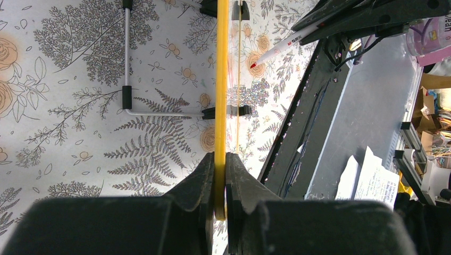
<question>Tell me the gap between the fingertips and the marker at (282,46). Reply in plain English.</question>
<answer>About 15.1 cm from the marker at (282,46).</answer>
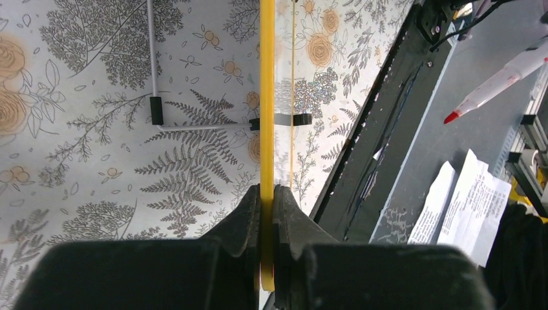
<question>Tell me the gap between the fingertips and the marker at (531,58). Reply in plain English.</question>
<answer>About 13.4 cm from the marker at (531,58).</answer>
